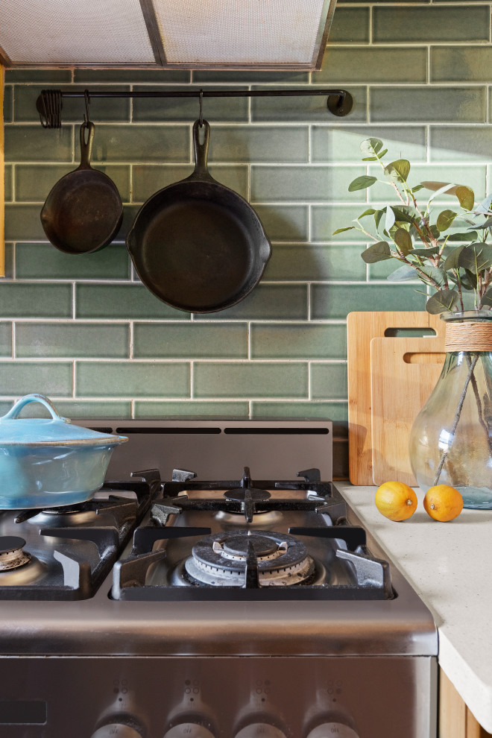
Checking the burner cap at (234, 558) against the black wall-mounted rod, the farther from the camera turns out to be the black wall-mounted rod.
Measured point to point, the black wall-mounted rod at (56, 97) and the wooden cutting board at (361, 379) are 644 mm apart.
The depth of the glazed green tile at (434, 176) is 1189 mm.
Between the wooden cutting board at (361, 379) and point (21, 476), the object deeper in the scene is the wooden cutting board at (361, 379).
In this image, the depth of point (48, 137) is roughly 1189 mm.
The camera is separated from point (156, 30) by 1076 mm.
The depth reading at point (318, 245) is 1191 mm.
